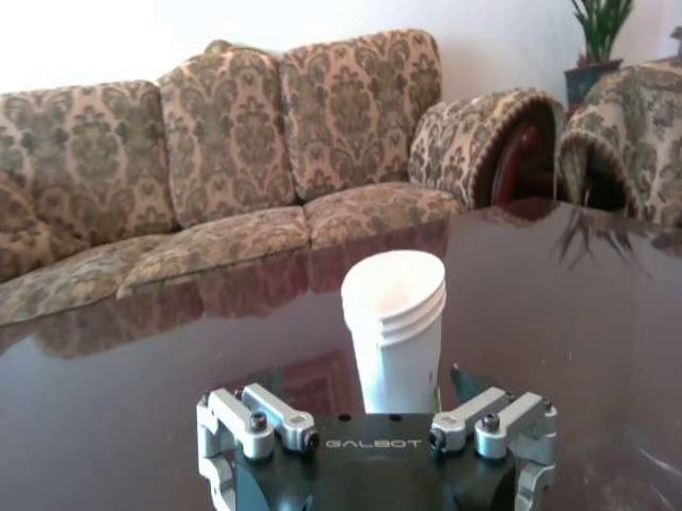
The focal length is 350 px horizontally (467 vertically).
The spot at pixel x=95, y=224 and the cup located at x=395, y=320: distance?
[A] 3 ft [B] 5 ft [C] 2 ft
B
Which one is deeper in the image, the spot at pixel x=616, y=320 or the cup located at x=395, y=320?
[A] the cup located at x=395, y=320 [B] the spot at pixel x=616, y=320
B
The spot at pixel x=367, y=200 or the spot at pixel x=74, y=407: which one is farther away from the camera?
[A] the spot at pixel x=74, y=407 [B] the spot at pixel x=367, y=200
B
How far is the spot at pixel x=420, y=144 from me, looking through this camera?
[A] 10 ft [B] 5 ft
B
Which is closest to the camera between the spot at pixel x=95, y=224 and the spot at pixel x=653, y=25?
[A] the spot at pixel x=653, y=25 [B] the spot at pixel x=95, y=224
B
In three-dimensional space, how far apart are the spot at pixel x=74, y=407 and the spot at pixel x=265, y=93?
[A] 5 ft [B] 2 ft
A
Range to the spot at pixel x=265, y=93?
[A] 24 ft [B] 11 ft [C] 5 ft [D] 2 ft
C
